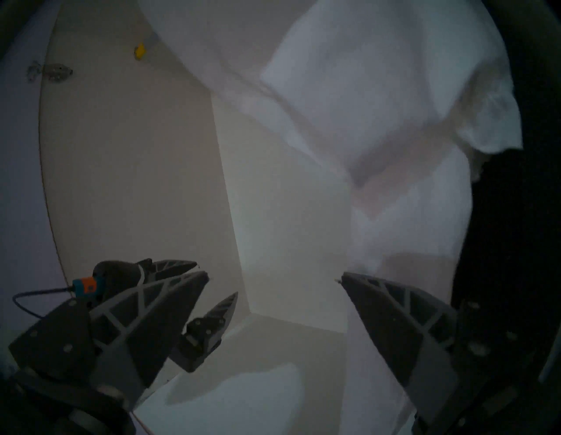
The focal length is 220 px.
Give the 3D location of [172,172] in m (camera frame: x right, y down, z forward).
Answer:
(-0.307, -0.128, 0.610)

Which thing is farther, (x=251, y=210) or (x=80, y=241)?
(x=251, y=210)

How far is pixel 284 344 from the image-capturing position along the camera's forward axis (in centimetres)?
66.7

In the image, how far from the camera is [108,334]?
6.0cm

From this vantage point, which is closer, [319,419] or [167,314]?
[167,314]

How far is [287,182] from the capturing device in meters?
0.64

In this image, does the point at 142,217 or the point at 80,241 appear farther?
the point at 142,217

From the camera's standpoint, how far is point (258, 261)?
2.553 feet

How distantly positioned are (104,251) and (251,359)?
1.703 ft

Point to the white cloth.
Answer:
(379, 136)

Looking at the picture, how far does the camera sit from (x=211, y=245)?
2.376ft

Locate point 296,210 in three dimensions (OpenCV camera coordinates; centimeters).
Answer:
(5.9, -1.6, 64.9)

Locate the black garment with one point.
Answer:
[509, 242]

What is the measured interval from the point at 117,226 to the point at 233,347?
0.53 metres

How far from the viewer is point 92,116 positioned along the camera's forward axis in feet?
1.38

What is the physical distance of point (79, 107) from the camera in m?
0.39

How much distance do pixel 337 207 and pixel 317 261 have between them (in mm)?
180

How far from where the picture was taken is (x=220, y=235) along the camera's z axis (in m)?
0.76

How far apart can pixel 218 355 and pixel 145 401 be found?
0.847 ft
